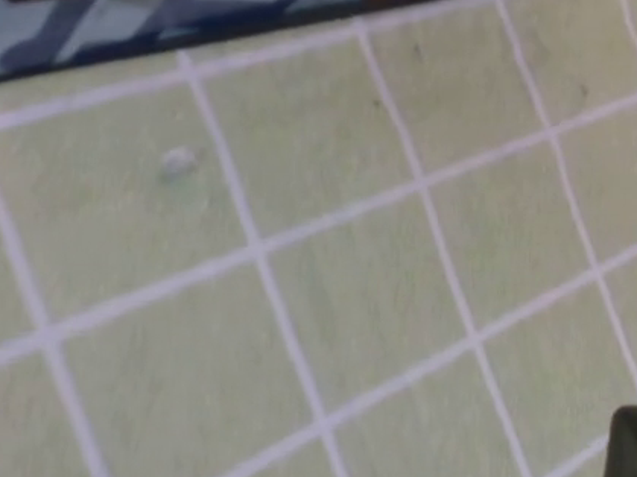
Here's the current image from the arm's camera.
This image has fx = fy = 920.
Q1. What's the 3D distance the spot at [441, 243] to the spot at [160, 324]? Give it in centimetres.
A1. 10.0 cm

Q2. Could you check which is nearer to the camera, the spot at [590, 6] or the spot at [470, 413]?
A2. The spot at [470, 413]

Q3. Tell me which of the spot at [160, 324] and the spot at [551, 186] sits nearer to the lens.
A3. The spot at [160, 324]

